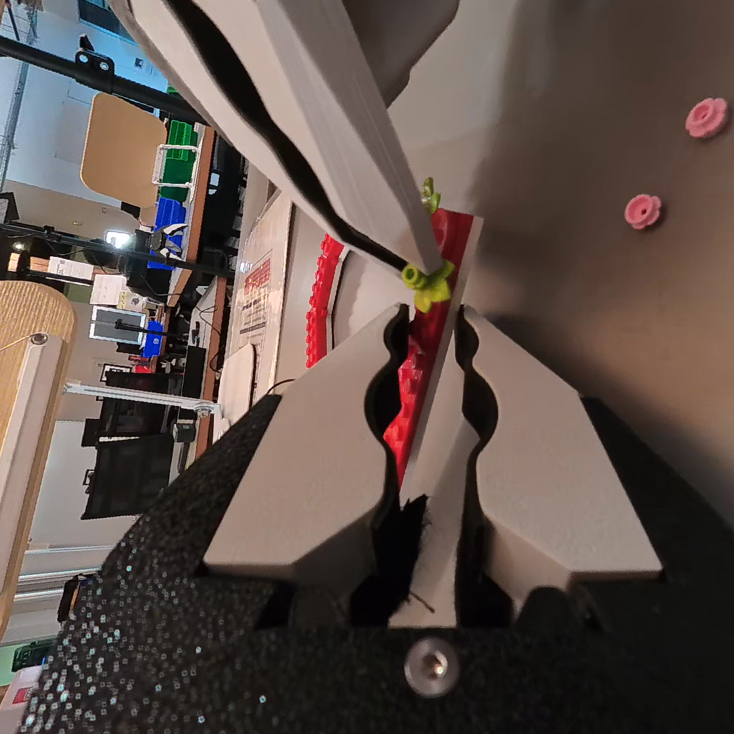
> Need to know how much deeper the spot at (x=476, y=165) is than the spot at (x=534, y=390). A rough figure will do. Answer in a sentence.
The camera's distance to the spot at (x=476, y=165) is greater than its distance to the spot at (x=534, y=390) by 7 centimeters.
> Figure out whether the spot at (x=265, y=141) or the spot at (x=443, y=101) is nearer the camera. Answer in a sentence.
Of the two, the spot at (x=443, y=101) and the spot at (x=265, y=141), the one nearest the camera is the spot at (x=265, y=141).
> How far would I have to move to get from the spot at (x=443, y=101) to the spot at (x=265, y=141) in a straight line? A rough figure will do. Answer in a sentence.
The direct distance between the spot at (x=443, y=101) and the spot at (x=265, y=141) works out to 11 centimeters.
